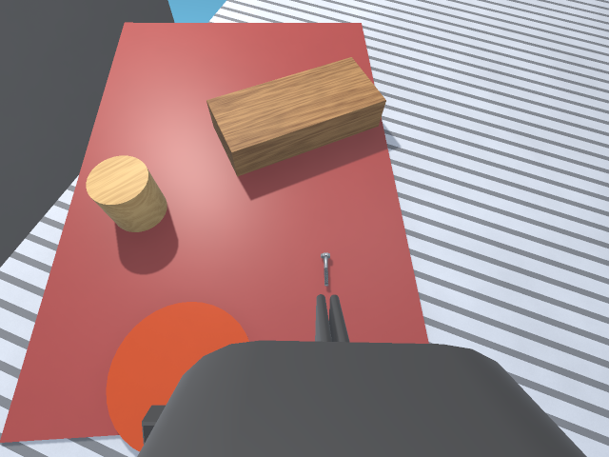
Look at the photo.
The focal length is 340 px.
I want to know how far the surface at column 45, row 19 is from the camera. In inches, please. 19.6 inches.
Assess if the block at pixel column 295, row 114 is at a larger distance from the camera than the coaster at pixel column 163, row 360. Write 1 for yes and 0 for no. 1
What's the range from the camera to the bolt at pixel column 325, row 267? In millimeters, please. 250 millimeters.
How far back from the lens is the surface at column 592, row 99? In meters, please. 0.352 meters.
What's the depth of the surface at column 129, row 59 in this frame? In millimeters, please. 352 millimeters.
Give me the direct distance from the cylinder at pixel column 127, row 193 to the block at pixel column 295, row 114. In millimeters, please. 142 millimeters.
